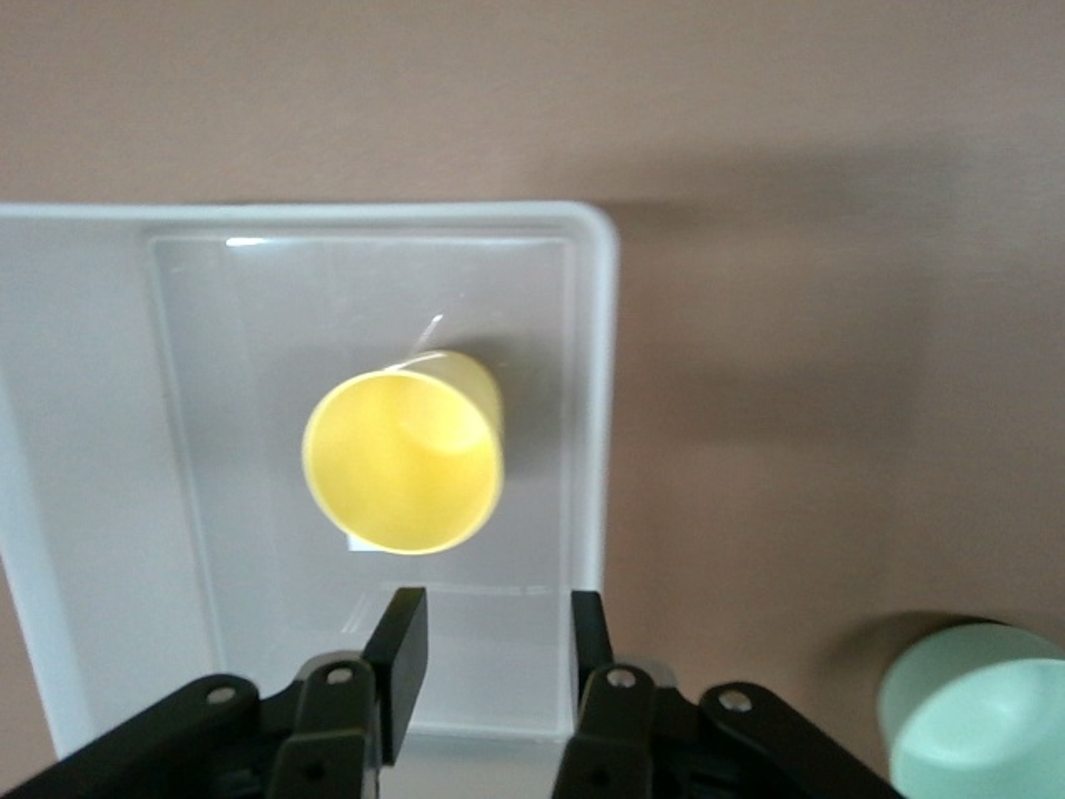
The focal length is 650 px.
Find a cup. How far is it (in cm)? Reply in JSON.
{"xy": [403, 458], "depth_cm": 31.9}
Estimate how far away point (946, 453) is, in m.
0.318
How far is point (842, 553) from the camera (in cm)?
33.8
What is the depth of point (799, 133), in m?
0.282
